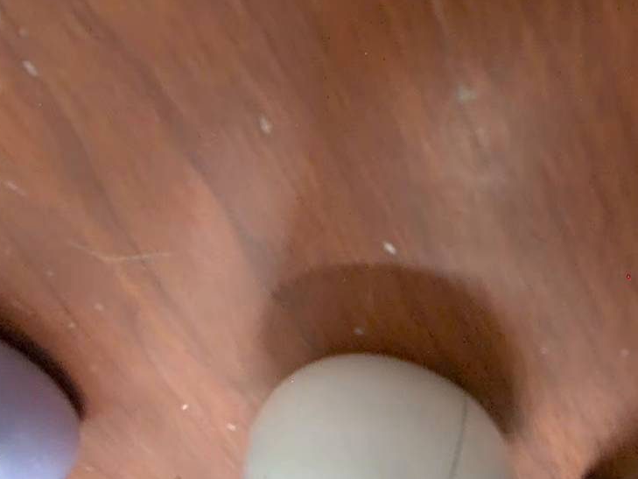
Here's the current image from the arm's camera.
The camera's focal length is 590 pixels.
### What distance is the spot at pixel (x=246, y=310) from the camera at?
Approx. 92 mm

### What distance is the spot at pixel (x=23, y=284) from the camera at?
Approx. 111 mm

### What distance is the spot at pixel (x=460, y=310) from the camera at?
Approx. 74 mm

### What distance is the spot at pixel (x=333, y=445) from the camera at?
Approx. 74 mm

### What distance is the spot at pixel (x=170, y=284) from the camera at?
Approx. 94 mm

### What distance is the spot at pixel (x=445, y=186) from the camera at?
Approx. 63 mm

